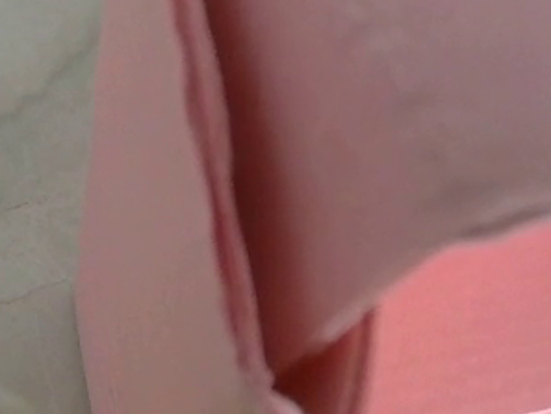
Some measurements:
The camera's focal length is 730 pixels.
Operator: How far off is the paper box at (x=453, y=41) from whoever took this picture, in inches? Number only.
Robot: 2.3
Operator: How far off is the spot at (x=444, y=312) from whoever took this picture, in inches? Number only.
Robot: 6.3
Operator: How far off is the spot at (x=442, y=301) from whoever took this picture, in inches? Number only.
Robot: 6.3
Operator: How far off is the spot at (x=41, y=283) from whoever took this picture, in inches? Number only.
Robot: 5.0
